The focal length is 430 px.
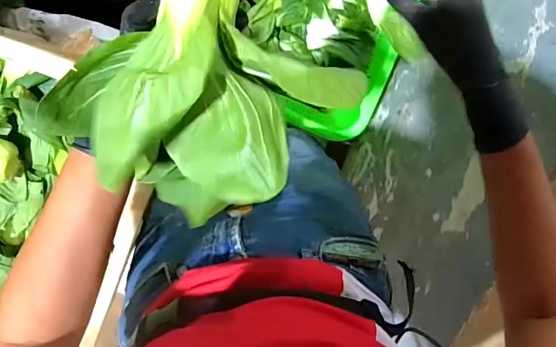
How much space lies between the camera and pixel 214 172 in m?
0.25

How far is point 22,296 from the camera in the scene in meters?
0.26

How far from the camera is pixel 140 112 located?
0.24m

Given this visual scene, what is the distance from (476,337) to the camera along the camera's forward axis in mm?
538

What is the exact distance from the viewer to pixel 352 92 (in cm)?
27.0

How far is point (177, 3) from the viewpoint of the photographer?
0.805 feet

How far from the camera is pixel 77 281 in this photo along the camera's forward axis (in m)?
0.29

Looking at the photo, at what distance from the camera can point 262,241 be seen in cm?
42.3

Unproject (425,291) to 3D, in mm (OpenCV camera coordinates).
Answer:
(243, 183, 649)

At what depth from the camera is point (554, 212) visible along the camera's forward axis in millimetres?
293
